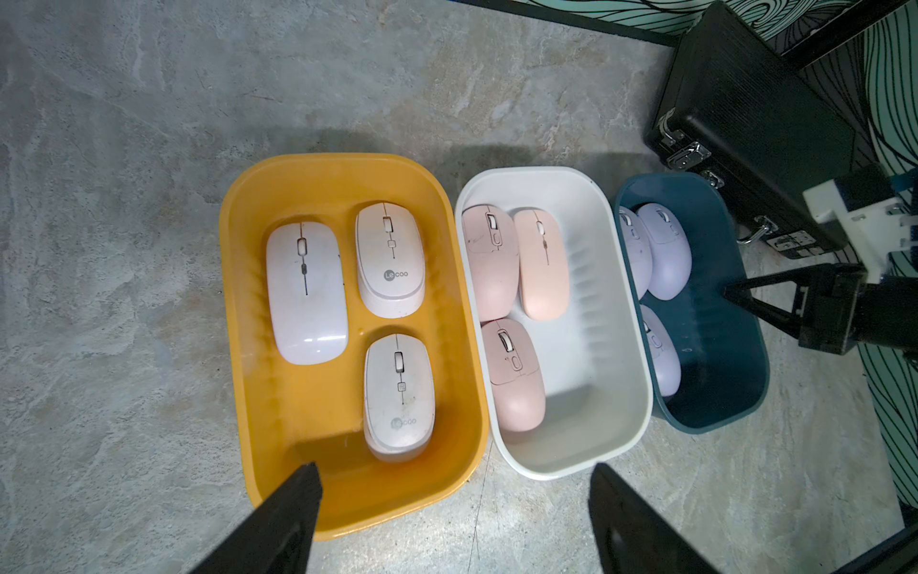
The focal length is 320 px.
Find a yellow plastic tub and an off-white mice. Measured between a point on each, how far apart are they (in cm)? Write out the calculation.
Yellow plastic tub: pixel (298, 405), depth ≈ 26.4 cm
Off-white mice: pixel (307, 303), depth ≈ 25.5 cm
Difference across the image ≈ 7.9 cm
Depth difference = 26.4 - 25.5 = 0.9 cm
Distance = √(difference across the image² + depth difference²) = √(7.9² + 0.9²) = 8.0 cm
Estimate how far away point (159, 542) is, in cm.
22.7
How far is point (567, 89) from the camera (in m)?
0.404
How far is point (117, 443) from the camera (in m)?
0.229
